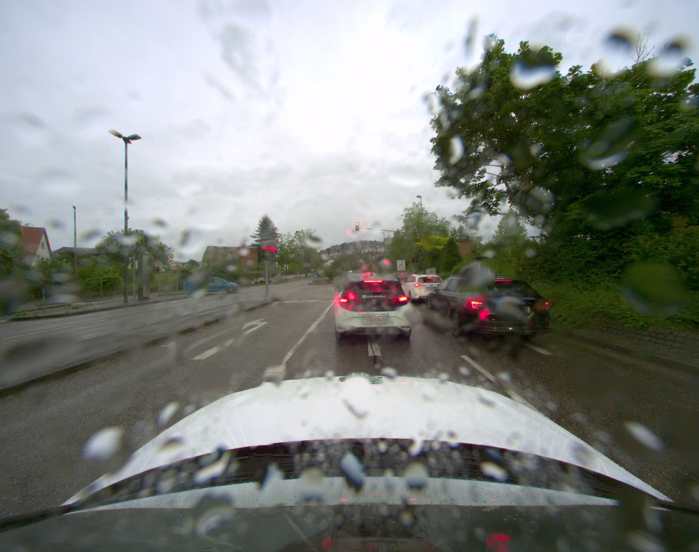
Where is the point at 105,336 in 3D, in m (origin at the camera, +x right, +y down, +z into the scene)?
(-5.66, 1.40, 6.48)

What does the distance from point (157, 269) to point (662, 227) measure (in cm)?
3310

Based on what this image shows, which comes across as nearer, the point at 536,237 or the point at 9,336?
the point at 9,336

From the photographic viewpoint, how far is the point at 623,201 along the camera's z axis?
7668 millimetres

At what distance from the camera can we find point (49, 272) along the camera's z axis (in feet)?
118

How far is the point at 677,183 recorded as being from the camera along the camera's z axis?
678cm

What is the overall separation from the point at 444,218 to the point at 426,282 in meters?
47.1

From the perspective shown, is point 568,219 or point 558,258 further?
point 558,258

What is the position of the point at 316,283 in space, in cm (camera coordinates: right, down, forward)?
(-417, 98, 3484)

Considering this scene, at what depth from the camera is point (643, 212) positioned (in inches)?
302

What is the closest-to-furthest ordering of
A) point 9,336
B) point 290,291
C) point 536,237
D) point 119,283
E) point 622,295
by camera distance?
point 622,295 < point 9,336 < point 536,237 < point 290,291 < point 119,283

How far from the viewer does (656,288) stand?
20.3 ft

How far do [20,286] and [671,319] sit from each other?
163 ft

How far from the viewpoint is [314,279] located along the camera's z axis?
119ft

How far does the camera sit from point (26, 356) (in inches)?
198

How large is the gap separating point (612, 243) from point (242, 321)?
38.4 feet

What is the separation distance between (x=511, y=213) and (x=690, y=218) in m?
6.42

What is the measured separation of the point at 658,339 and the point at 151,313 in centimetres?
1606

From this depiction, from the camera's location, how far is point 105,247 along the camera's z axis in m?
64.6

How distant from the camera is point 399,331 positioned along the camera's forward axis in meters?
5.84

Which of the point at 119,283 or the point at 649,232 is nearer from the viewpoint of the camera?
the point at 649,232

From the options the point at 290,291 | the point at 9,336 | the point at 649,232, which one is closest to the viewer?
the point at 649,232

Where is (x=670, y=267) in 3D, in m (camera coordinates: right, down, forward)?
(7.46, -0.19, 6.11)
